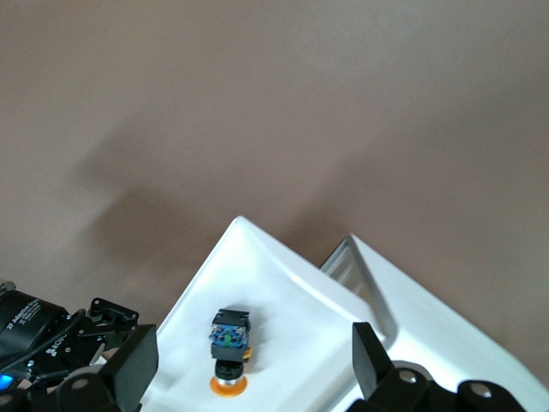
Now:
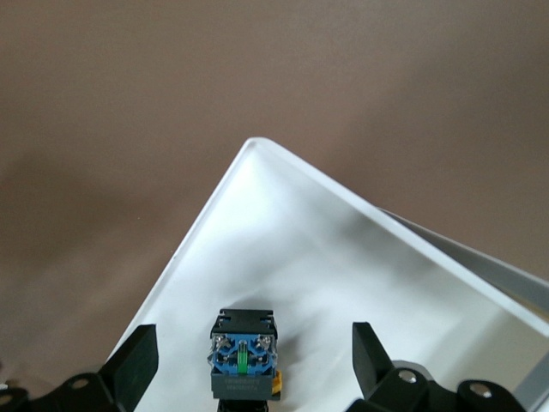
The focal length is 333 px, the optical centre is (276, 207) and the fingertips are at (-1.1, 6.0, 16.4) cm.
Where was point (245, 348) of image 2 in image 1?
[229, 333]
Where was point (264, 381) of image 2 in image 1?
[238, 351]
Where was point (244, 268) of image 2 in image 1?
[234, 287]
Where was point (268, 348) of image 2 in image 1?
[241, 334]
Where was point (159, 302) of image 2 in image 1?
[184, 302]
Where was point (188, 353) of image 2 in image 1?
[200, 332]
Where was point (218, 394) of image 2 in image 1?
[214, 356]
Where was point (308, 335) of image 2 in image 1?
[270, 328]
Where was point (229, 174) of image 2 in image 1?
[223, 238]
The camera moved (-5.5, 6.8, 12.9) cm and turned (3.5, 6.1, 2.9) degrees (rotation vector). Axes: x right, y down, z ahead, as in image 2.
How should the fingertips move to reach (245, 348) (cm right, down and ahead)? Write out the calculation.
In image 1: (229, 333)
Lens distortion: small
Without the rotation = (229, 333) rotated by (-3.5, -6.1, -2.9) degrees = (198, 363)
Disparity in x = 198 − 245 = -47 px
Pixels from centre = 198 − 276 = -78 px
Depth = (focal length × move right − pixels from centre × move ahead) / disparity = (333 × (-5.5) − (-78) × 12.9) / (-47) = (-1831.5 − (-1006.2)) / (-47) = -825.3 / (-47) = 17.6 cm
Right of the camera = (x − centre x) × depth / focal length = (245 − 276) × 17.6 / 333 = -1.6 cm
Down from the camera = (y − centre y) × depth / focal length = (348 − 207) × 17.6 / 333 = 7.5 cm
From the fingertips = (right, down, depth) − fingertips = (-1.6, 7.5, 17.6) − (-1.1, 6.0, 16.4) = (-0.5, 1.5, 1.2) cm
If I closed now, would that point be between the fingertips? maybe
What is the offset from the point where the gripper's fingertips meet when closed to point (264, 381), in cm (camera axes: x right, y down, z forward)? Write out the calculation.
In image 1: (238, 351)
Lens distortion: small
Without the rotation = (238, 351) rotated by (-3.5, -6.1, -2.9) degrees = (208, 381)
Disparity in x = 208 − 264 = -56 px
Pixels from centre = 208 − 276 = -68 px
Depth = (focal length × move right − pixels from centre × move ahead) / disparity = (333 × (-5.5) − (-68) × 12.9) / (-56) = (-1831.5 − (-877.2)) / (-56) = -954.3 / (-56) = 17.0 cm
Right of the camera = (x − centre x) × depth / focal length = (264 − 276) × 17.0 / 333 = -0.6 cm
Down from the camera = (y − centre y) × depth / focal length = (381 − 207) × 17.0 / 333 = 8.9 cm
From the fingertips = (right, down, depth) − fingertips = (-0.6, 8.9, 17.0) − (-1.1, 6.0, 16.4) = (0.5, 2.9, 0.6) cm
If I closed now, would that point be between the fingertips? no
